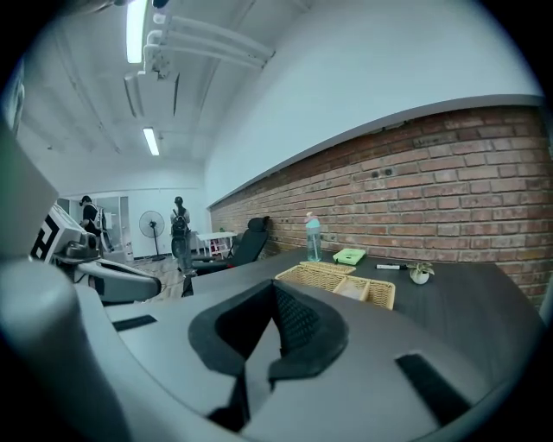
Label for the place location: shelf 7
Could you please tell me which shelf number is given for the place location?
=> Shelf 7
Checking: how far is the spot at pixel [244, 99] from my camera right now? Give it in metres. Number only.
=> 1.43
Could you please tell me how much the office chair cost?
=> I can't tell from the photo.
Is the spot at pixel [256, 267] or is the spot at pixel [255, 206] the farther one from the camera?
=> spot at pixel [255, 206]
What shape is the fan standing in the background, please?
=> The fan's head is round.
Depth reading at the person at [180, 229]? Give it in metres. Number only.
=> 2.34
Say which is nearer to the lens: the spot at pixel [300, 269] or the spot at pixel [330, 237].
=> spot at pixel [300, 269]
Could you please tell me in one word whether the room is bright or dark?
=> Bright
